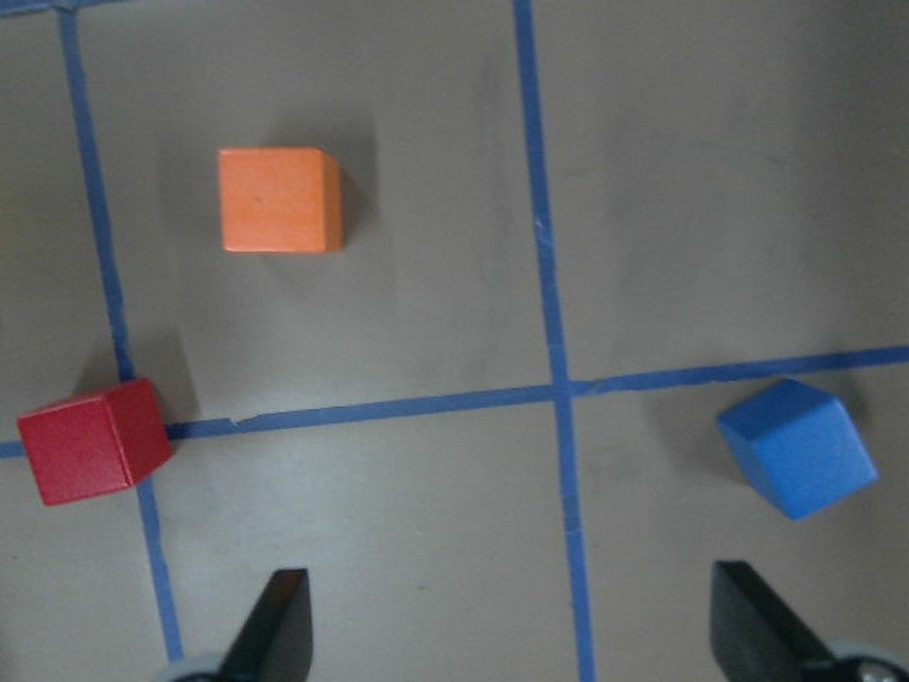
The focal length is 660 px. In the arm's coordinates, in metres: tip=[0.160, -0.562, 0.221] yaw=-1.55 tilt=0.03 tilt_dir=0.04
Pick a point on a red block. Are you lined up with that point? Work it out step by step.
Red block: pixel (93, 444)
Spot straight below the gripper: (479, 411)
Gap right in the image ≈ -0.196 m
Gap up in the image ≈ -0.004 m
Image right, in the arm's axes = (cos(yaw), sin(yaw)) = (cos(-1.55), sin(-1.55)) = (0.021, -1.000)
Image up, in the arm's axes = (-sin(yaw), cos(yaw)) = (1.000, 0.021)
Move = gap right × image right + gap up × image up = -0.196 × (0.021, -1.000) + (-0.004) × (1.000, 0.021) = (-0.008, 0.196) m
Target = tip + move = (0.160, -0.562) + (-0.008, 0.196) = (0.152, -0.366) m
Distance to move = √((-0.008)² + 0.196²) = 0.196 m
Lined up (within 0.02 m)? 0.196 ≥ 0.02, so no
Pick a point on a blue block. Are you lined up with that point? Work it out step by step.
Blue block: pixel (793, 441)
Spot straight below the gripper: (479, 411)
Gap right in the image ≈ 0.154 m
Gap up in the image ≈ -0.009 m
Image right, in the arm's axes = (cos(yaw), sin(yaw)) = (cos(-1.55), sin(-1.55)) = (0.021, -1.000)
Image up, in the arm's axes = (-sin(yaw), cos(yaw)) = (1.000, 0.021)
Move = gap right × image right + gap up × image up = 0.154 × (0.021, -1.000) + (-0.009) × (1.000, 0.021) = (-0.006, -0.154) m
Target = tip + move = (0.160, -0.562) + (-0.006, -0.154) = (0.154, -0.716) m
Distance to move = √((-0.006)² + (-0.154)²) = 0.154 m
Lined up (within 0.02 m)? 0.154 ≥ 0.02, so no
